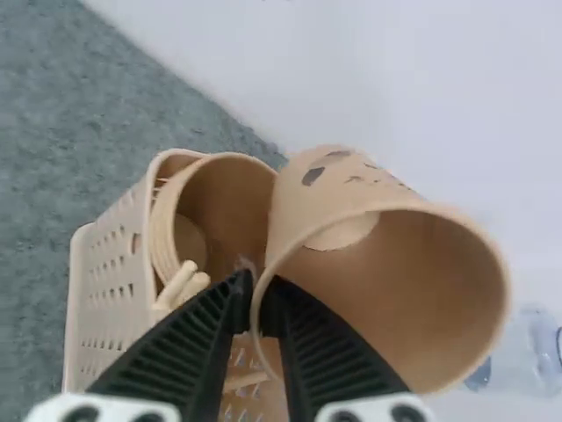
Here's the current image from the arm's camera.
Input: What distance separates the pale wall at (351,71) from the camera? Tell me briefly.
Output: Depth: 34.3 centimetres.
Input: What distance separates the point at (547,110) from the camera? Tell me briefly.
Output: Depth: 33.3 centimetres.
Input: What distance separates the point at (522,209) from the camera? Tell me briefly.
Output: Depth: 45.1 centimetres.
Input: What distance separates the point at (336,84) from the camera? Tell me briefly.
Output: Depth: 36.0 centimetres.
